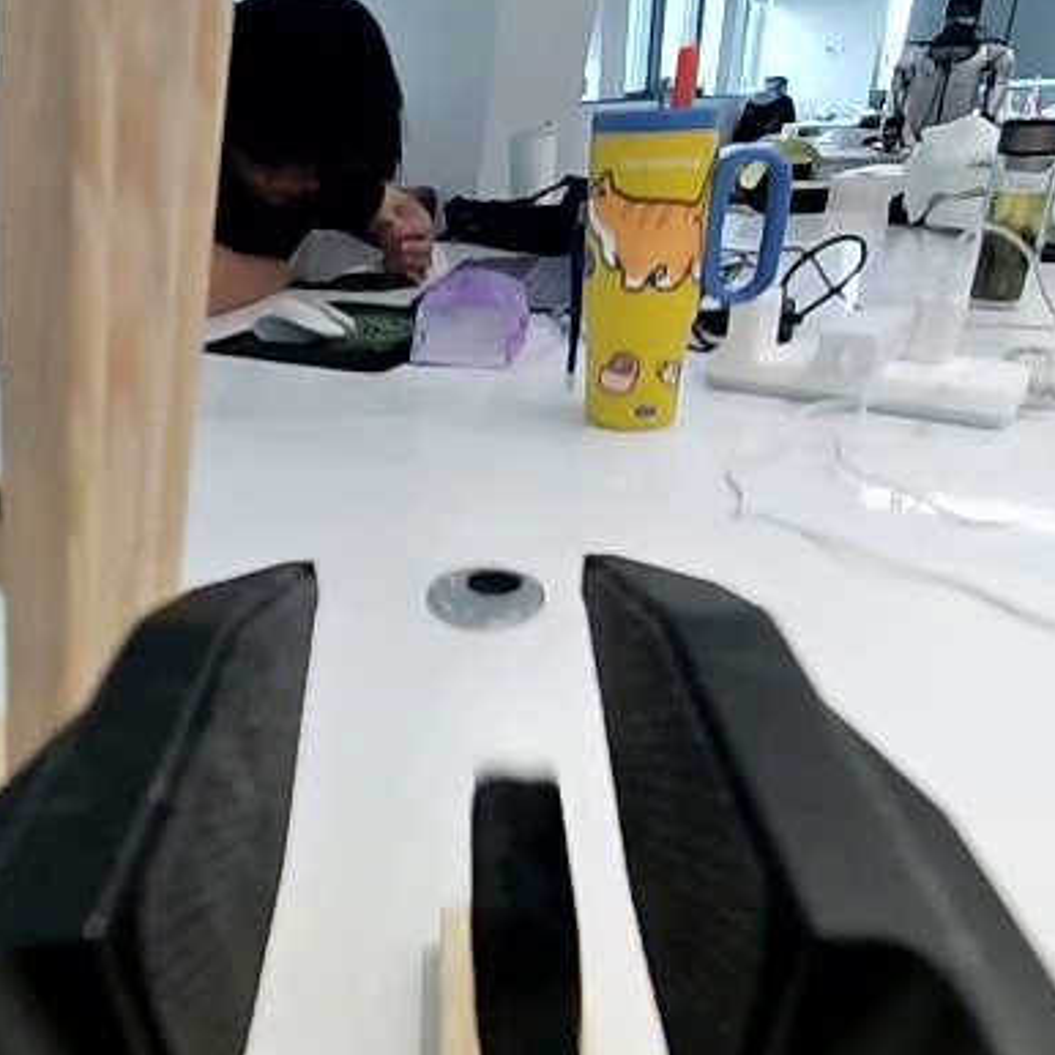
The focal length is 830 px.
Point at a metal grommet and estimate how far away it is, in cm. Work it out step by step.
Pixel: (490, 597)
Edges: (427, 598), (542, 598)
Span in pixels = 542 − 427 = 115 px
Real span ≈ 5.6 cm
Depth = focal length × real span ÷ span in pixels = 830 × 5.6 ÷ 115 = 40.4 cm
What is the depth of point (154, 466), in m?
0.162
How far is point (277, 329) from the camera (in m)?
0.901
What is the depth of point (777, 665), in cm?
6.7
